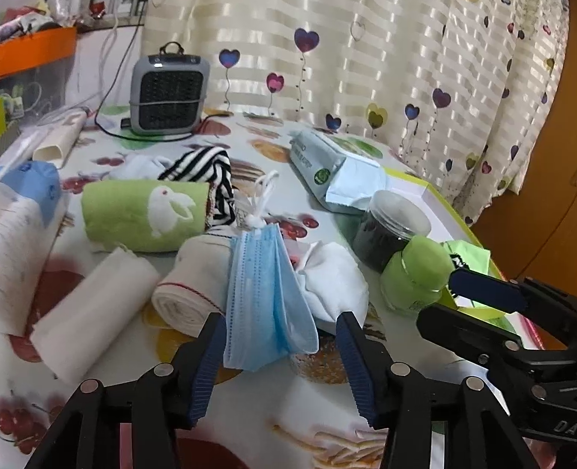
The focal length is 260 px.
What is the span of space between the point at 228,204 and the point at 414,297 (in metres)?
0.188

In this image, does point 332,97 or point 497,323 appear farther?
point 332,97

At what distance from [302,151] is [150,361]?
31.6 centimetres

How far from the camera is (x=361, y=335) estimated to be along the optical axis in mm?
96

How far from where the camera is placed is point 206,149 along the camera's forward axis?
204 millimetres

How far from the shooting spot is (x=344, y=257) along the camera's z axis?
0.187m

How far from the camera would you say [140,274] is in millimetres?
157

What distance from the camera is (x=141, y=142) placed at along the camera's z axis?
337 millimetres

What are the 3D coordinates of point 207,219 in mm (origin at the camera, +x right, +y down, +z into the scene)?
(-60, -12, 190)

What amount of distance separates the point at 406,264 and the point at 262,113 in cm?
51.7

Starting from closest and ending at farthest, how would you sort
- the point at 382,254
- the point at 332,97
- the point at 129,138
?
the point at 382,254 → the point at 129,138 → the point at 332,97

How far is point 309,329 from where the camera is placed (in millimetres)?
148

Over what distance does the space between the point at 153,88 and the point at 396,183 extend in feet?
1.389

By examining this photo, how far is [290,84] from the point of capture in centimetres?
57.3

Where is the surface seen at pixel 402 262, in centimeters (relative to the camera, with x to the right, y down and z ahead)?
(9.7, 2.3, 21.0)

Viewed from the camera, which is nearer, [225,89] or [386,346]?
[386,346]

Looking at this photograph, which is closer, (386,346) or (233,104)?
(386,346)

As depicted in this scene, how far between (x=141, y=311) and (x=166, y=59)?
0.335 metres

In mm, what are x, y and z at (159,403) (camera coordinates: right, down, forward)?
(-36, 47, 56)

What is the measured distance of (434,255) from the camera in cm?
20.1

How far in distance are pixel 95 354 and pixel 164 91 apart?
0.349 meters

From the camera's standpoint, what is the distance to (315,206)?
31.9cm

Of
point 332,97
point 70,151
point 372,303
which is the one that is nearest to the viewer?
point 372,303
